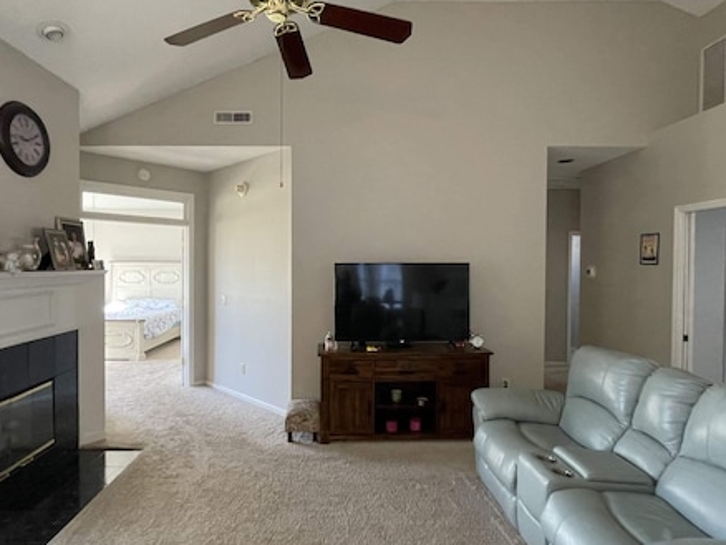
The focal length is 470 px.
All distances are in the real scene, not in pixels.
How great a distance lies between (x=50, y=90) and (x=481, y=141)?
12.2 feet

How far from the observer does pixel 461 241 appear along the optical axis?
466 centimetres

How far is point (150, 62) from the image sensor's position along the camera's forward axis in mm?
3657

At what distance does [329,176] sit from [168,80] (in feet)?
5.49

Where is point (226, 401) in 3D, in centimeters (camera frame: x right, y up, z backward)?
(-151, -141, -505)

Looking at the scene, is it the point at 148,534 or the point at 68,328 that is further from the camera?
the point at 68,328

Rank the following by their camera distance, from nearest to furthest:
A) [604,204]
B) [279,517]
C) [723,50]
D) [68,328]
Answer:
1. [279,517]
2. [68,328]
3. [723,50]
4. [604,204]

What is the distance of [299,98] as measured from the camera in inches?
176

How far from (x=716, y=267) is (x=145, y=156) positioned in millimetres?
5771

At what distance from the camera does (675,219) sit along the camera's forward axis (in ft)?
14.8

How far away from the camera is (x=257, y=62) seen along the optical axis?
4.44m

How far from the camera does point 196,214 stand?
5.51 m

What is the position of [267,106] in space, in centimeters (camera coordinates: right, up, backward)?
(-93, 160, -445)

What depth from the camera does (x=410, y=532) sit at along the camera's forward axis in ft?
8.95

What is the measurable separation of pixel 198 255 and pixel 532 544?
4460 millimetres

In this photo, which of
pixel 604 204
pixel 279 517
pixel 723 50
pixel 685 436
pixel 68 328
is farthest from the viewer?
pixel 604 204

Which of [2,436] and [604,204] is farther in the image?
[604,204]

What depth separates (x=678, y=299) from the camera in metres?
4.51

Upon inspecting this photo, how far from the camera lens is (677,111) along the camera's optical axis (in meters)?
4.76

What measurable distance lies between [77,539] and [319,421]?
194 cm

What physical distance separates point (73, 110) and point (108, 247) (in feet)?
19.9

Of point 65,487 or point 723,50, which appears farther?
point 723,50

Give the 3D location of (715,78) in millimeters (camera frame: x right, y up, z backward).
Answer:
(3271, 1820, -4652)
